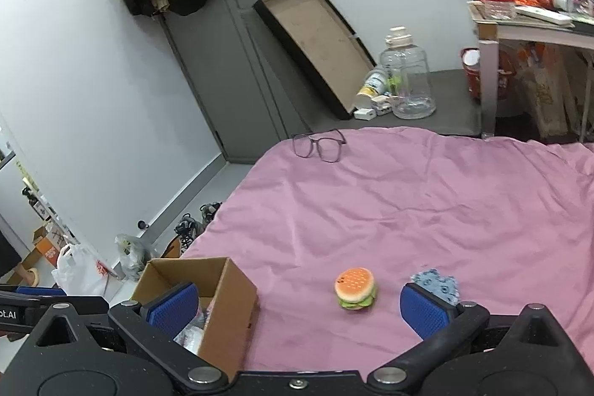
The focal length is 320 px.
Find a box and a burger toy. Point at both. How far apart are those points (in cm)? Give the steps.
Box: at (225, 309), depth ≈ 35.9 cm
Burger toy: at (354, 288), depth ≈ 37.2 cm
Gap in the image plane ≈ 15.8 cm
Depth gap = 37.2 - 35.9 = 1.3 cm
Distance = √(gap in the image plane² + depth gap²) = √(15.8² + 1.3²) = 15.9 cm
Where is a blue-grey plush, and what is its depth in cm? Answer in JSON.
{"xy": [437, 282], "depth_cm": 34.3}
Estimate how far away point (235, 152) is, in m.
1.81
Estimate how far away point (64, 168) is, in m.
1.10
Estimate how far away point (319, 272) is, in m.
0.45
